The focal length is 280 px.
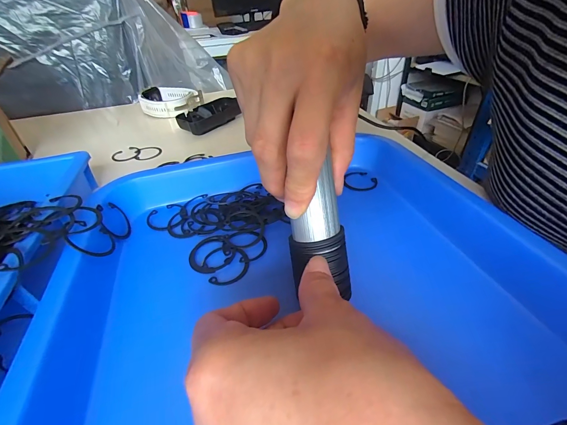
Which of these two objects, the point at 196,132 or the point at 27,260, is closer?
the point at 27,260

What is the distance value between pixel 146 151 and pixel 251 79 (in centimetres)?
29.2

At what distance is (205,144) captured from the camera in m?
0.392

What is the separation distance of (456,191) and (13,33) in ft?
2.339

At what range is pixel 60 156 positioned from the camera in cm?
28.5

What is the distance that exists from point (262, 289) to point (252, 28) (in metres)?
1.835

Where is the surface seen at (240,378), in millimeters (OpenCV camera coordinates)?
(-13, 50, 83)

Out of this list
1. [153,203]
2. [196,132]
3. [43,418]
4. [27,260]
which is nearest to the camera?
[43,418]

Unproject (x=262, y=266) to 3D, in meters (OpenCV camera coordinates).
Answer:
(-0.016, 0.042, 0.213)

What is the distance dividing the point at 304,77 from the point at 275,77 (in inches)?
0.62

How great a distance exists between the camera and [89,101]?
0.557m

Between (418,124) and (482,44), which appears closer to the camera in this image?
(482,44)

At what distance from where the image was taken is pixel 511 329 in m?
0.170

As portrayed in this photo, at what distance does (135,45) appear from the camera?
536mm

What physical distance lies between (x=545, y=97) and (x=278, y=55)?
182 millimetres

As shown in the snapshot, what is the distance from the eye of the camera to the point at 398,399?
61 millimetres

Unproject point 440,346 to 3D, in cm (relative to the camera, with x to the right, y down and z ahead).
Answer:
(10.5, 9.0, 18.5)

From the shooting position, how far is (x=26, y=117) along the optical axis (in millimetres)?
534

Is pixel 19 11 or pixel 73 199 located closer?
pixel 73 199

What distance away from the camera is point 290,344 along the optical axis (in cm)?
8.6

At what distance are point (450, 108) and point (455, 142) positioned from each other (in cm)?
31.6

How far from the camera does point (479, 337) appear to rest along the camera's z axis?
0.177 metres

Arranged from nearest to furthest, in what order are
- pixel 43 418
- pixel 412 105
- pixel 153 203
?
pixel 43 418, pixel 153 203, pixel 412 105
